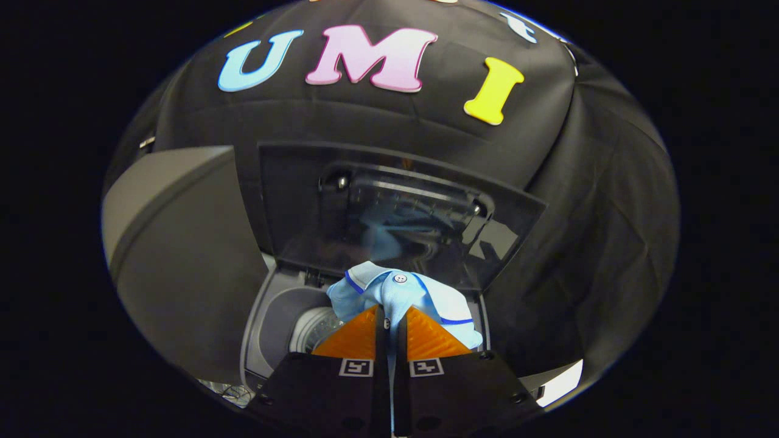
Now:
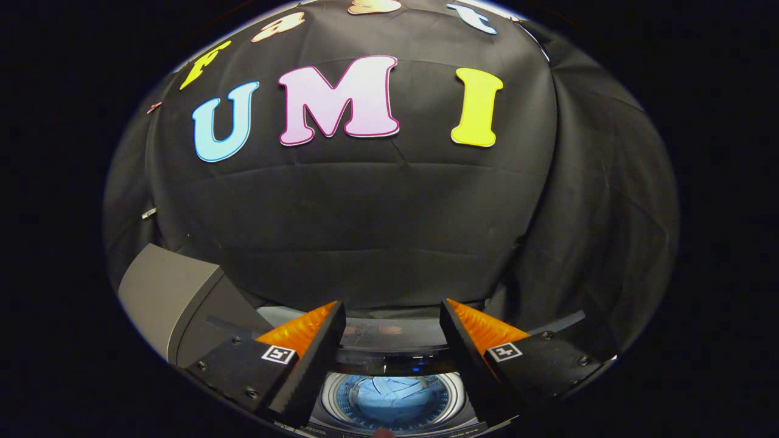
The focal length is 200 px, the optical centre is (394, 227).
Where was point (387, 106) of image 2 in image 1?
[416, 69]
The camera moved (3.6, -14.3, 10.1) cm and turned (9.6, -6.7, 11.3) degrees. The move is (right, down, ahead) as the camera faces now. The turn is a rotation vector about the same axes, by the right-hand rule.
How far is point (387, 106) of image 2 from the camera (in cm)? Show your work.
In image 1: (416, 69)
Lens distortion: too large to triangulate
Depth: about 29.7 cm
